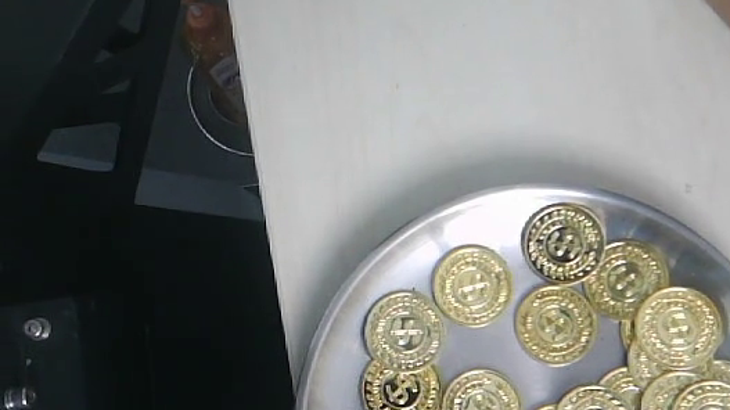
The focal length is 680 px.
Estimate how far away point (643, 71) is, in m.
0.314
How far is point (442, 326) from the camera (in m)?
0.292
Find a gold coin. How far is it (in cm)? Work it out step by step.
Location: (473, 277)
Edges: (472, 245), (472, 326)
Apparent size = 326 - 245 = 81 px
Physical size ~ 3.5 cm
Distance = focal length * physical size / apparent size = 680 * 3.5 / 81 = 29.4 cm
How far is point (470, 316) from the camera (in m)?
0.293
